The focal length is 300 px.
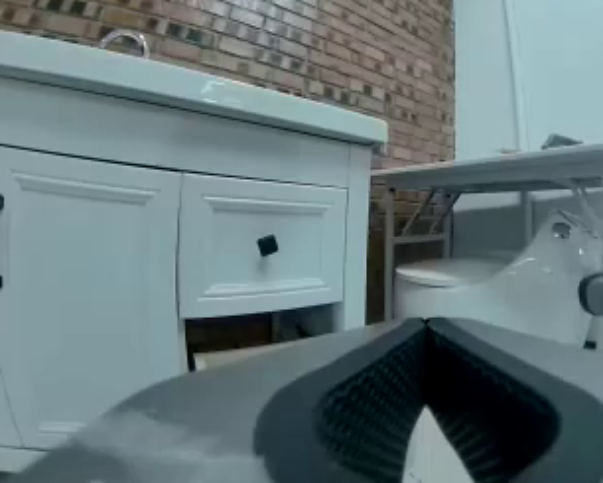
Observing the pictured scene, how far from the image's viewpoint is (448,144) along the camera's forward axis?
1245mm

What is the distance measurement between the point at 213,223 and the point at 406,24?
1251 millimetres

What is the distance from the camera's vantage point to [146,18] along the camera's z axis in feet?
2.490

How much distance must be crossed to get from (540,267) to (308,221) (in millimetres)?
549

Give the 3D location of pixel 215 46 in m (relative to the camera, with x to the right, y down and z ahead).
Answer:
(-0.310, -0.585, 0.848)

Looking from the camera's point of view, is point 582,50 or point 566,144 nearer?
point 566,144

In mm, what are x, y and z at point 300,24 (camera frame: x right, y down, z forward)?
(-54, -764, 919)

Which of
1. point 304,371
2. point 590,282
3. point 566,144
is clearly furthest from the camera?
point 566,144

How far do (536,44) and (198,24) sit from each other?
1.338m

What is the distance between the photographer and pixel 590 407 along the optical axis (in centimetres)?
4.1

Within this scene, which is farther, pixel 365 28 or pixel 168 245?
pixel 365 28

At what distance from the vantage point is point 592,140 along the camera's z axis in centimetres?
68.9

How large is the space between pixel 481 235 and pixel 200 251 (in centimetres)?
112.0

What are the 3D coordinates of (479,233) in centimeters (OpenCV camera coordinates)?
(75.4, -0.4, 114.1)

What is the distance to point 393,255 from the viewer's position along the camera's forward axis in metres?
1.043

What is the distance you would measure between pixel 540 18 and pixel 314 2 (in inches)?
39.50

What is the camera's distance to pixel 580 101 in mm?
696

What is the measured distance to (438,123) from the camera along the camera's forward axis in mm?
1205

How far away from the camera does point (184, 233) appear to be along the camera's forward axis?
482mm

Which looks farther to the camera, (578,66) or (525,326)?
(578,66)

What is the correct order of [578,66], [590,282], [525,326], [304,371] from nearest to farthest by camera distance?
[304,371] < [590,282] < [525,326] < [578,66]

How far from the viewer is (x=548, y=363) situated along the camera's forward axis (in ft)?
0.202

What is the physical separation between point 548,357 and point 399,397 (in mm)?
50
